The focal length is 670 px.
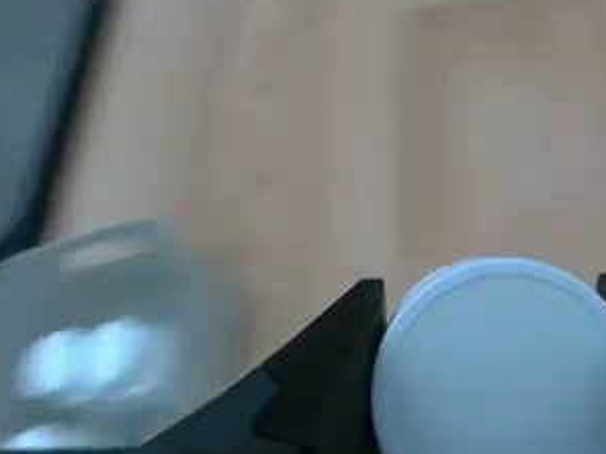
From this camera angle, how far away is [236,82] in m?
0.553

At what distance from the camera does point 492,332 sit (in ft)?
0.278

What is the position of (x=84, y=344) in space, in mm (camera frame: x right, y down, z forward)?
(-116, 64, 395)

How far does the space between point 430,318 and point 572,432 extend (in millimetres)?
23

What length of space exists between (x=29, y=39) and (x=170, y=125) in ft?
8.256

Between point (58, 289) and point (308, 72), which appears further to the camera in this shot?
point (308, 72)

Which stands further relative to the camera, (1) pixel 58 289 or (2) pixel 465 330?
(1) pixel 58 289

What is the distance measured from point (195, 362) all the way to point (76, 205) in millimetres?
243

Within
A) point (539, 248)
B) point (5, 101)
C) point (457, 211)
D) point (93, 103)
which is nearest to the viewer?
point (539, 248)

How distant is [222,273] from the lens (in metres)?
0.470

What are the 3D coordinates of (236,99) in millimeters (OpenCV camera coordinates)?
(-51, -103, 544)

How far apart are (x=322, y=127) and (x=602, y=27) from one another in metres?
0.206

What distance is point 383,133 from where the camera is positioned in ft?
1.479

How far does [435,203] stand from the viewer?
0.407 meters

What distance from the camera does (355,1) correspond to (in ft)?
1.717

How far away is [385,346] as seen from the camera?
0.288ft

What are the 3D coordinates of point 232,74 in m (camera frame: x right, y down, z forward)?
(-0.056, -0.127, 0.560)

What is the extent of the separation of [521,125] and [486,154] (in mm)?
28

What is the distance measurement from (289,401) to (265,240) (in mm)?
397

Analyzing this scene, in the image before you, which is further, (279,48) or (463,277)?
(279,48)

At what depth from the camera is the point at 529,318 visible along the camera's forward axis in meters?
0.084

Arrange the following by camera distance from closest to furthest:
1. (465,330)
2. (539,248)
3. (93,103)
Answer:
(465,330), (539,248), (93,103)

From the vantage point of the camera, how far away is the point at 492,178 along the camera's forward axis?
39.2cm
